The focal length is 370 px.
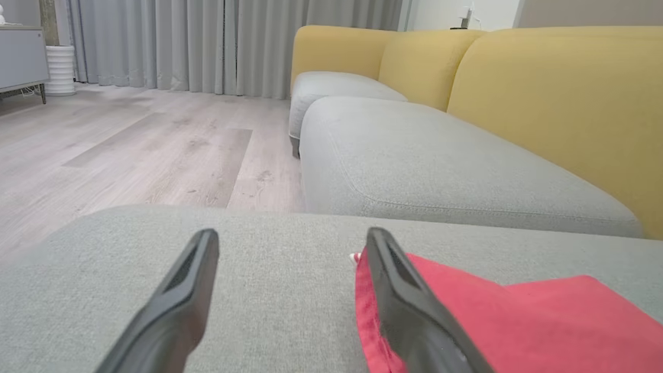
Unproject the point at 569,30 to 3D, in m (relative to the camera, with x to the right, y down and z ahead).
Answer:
(0.652, -0.428, 1.108)

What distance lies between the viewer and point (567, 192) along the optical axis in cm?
70.7

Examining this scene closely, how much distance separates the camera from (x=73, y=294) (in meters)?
0.257

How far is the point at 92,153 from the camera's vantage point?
5.247ft

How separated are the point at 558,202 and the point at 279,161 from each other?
130.0cm

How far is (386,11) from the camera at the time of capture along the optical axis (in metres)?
3.520

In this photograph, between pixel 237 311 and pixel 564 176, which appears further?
pixel 564 176

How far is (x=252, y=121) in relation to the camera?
2587mm

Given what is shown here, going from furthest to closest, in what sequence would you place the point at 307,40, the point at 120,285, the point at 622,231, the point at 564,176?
1. the point at 307,40
2. the point at 564,176
3. the point at 622,231
4. the point at 120,285

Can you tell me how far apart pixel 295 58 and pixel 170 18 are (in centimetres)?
129.7

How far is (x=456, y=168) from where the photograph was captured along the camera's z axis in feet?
2.389

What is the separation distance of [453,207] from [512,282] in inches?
11.91

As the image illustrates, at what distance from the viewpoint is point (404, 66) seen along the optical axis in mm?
2217

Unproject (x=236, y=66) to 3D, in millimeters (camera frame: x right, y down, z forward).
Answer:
(-893, -1123, 3477)

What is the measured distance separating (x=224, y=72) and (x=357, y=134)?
291.8 centimetres

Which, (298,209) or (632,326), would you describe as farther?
(298,209)

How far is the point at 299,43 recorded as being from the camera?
2894 millimetres
